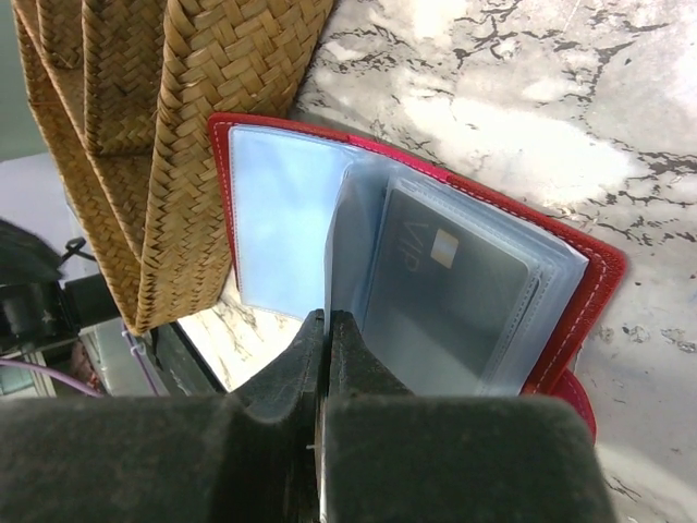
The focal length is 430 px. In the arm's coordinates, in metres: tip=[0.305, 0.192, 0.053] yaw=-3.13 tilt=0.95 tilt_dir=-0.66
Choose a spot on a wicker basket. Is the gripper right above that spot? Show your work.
Wicker basket: pixel (122, 117)
Going straight down, the gripper lands at: (390, 298)
Gap right in the picture ≈ -0.178 m
Gap up in the picture ≈ 0.069 m
Picture right, in the arm's axes = (cos(yaw), sin(yaw)) = (cos(-3.13), sin(-3.13)) = (-1.000, -0.012)
Picture up, in the arm's axes = (-sin(yaw), cos(yaw)) = (0.012, -1.000)
Move = gap right * picture right + gap up * picture up = -0.178 * (-1.000, -0.012) + 0.069 * (0.012, -1.000) = (0.179, -0.067) m
Target = tip + move = (0.305, 0.192) + (0.179, -0.067) = (0.484, 0.125) m
Length of the move = sqrt(0.179^2 + (-0.067)^2) = 0.191 m
Lined up (within 0.02 m)? 0.191 >= 0.02, so no
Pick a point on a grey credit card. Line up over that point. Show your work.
Grey credit card: pixel (449, 289)
Going straight down, the gripper lands at: (390, 298)
Gap right in the picture ≈ 0.026 m
Gap up in the picture ≈ 0.011 m
Picture right, in the arm's axes = (cos(yaw), sin(yaw)) = (cos(-3.13), sin(-3.13)) = (-1.000, -0.012)
Picture up, in the arm's axes = (-sin(yaw), cos(yaw)) = (0.012, -1.000)
Move = gap right * picture right + gap up * picture up = 0.026 * (-1.000, -0.012) + 0.011 * (0.012, -1.000) = (-0.026, -0.011) m
Target = tip + move = (0.305, 0.192) + (-0.026, -0.011) = (0.279, 0.181) m
Length of the move = sqrt((-0.026)^2 + (-0.011)^2) = 0.028 m
Lined up to begin with (within 0.02 m)? 0.028 >= 0.02, so no
